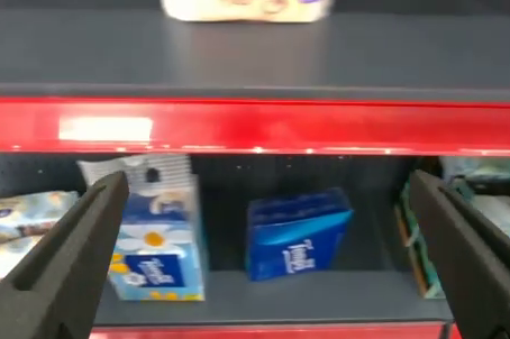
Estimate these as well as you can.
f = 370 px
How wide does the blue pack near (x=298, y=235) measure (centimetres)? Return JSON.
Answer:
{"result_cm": 15}
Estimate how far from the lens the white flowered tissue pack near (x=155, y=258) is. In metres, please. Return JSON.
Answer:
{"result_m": 0.50}
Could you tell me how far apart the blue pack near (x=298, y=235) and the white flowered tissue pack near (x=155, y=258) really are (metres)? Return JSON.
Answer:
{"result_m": 0.20}
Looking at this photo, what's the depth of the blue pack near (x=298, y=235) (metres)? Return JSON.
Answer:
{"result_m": 0.54}
